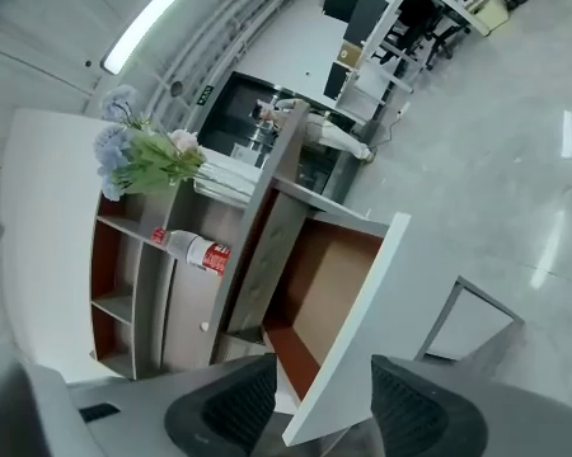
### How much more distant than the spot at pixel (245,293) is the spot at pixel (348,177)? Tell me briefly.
273.8 centimetres behind.

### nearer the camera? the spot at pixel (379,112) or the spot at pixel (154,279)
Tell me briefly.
The spot at pixel (154,279), I think.

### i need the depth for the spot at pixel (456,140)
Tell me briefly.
Looks like 85.3 centimetres.

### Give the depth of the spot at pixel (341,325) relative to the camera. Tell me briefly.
20.4 centimetres, roughly.

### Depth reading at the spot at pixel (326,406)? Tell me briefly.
Depth: 10.1 centimetres.

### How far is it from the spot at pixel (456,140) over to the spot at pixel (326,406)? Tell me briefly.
Just about 141.2 centimetres.

